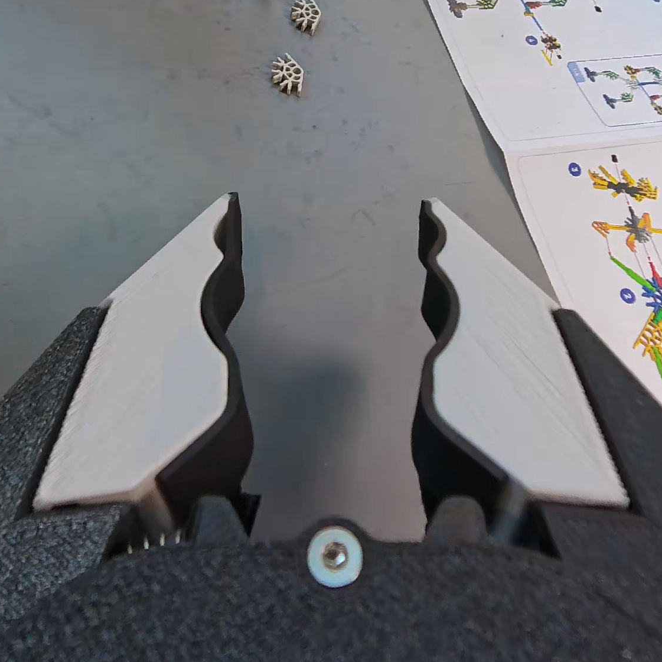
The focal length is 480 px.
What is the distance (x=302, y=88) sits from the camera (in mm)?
199

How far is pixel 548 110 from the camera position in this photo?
219mm

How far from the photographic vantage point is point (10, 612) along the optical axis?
0.06m

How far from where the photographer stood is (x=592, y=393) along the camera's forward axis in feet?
0.26

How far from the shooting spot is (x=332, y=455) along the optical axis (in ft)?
0.54

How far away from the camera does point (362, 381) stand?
0.17m

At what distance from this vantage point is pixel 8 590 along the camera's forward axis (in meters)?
0.06

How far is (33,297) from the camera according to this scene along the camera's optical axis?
160 millimetres

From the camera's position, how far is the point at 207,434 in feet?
0.24

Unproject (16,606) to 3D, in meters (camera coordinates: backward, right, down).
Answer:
(-0.057, -0.034, 0.028)

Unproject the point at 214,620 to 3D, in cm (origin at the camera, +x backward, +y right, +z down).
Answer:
(-5.3, -1.1, 2.7)

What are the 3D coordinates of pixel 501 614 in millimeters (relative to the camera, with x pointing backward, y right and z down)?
(-53, 17, 27)
